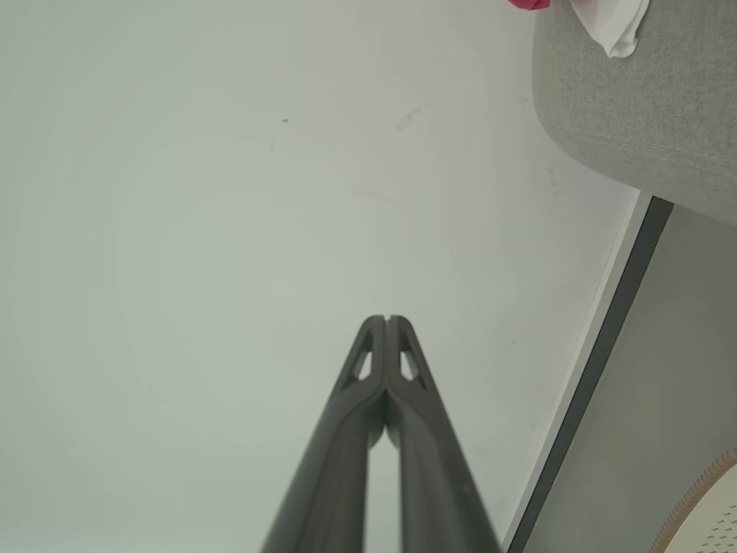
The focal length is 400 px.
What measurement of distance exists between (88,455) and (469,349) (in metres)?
0.79

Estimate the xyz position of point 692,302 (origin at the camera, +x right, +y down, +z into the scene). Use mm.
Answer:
(477, 36, 545)

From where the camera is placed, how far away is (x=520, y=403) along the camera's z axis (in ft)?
2.47

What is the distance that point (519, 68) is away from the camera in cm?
52.0

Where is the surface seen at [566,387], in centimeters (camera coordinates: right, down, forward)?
(38.3, 21.6, 73.2)

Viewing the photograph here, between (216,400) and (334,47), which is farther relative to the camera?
(216,400)

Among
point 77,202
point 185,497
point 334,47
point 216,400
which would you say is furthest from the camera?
point 185,497

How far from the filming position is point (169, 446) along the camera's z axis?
78.0 centimetres

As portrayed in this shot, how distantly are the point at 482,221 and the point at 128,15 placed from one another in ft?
1.72

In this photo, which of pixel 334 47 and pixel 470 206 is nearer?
pixel 334 47

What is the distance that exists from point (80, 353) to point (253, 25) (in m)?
0.59

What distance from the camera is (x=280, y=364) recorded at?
2.312 feet

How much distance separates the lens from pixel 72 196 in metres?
0.58

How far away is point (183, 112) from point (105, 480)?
0.77 meters

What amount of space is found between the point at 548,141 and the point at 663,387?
426 mm

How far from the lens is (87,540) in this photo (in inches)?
35.42

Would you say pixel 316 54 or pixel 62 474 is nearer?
pixel 316 54

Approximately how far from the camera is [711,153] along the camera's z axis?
18.9cm

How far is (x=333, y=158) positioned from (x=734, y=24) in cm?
46.1

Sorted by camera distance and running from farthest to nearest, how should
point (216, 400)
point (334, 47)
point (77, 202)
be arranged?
1. point (216, 400)
2. point (77, 202)
3. point (334, 47)

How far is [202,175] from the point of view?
571mm

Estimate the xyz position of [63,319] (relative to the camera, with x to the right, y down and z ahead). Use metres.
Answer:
(-0.500, 0.070, 0.656)

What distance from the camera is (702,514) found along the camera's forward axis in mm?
352
